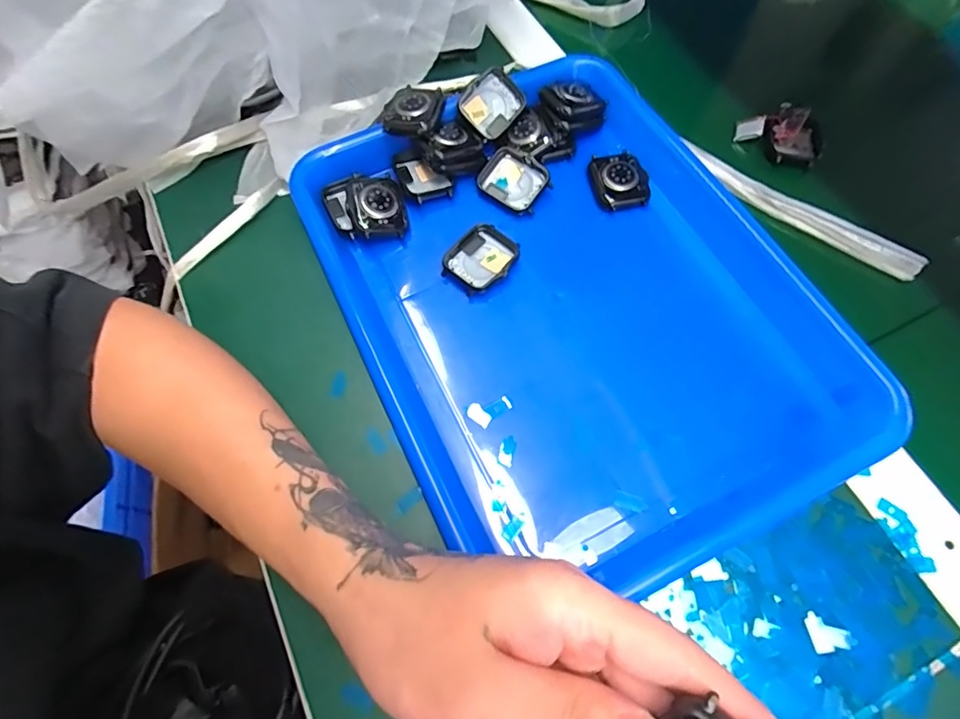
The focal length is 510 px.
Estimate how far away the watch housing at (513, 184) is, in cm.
34.8
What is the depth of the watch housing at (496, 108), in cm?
35.6
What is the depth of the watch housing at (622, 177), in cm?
35.1
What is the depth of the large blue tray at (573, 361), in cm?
31.2
